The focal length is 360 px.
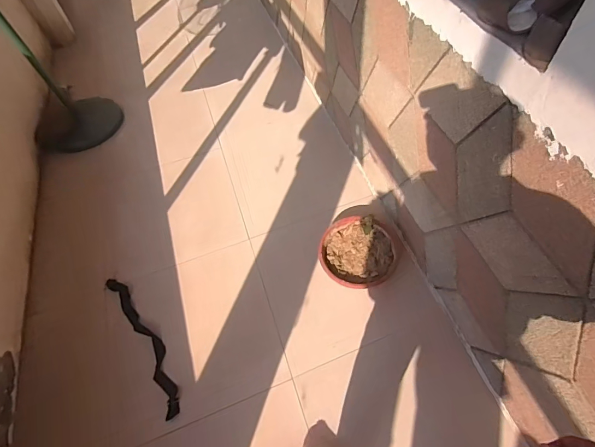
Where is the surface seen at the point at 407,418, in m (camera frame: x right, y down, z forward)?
(0.364, 0.632, 1.207)

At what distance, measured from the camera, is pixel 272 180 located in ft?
5.780

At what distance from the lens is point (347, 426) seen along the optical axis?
1.214 m

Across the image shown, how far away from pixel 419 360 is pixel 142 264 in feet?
3.797

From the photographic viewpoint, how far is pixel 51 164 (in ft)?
6.194

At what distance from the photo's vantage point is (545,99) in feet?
2.024

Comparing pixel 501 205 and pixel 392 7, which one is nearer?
pixel 501 205

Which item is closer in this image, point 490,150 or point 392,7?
point 490,150

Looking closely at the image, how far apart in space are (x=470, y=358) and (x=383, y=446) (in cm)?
40.1

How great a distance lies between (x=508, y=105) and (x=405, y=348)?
913 mm

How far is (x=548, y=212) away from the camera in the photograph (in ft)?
2.296

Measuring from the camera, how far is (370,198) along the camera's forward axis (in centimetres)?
164.1

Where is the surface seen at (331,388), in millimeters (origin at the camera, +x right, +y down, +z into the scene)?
(119, 552, 1268)

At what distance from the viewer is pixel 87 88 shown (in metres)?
2.135

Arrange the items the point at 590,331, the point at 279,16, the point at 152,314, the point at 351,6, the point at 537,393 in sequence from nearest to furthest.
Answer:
the point at 590,331 < the point at 537,393 < the point at 351,6 < the point at 152,314 < the point at 279,16

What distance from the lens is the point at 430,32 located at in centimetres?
87.1

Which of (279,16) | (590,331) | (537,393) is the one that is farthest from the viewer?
(279,16)

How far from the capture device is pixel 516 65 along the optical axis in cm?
65.1

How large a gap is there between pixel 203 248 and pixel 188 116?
864 mm

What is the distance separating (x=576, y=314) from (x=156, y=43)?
8.673 ft

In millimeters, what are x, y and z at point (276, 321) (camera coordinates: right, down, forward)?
(-73, 363, 1413)

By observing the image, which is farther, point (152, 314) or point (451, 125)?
point (152, 314)

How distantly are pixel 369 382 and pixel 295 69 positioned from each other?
5.817 ft
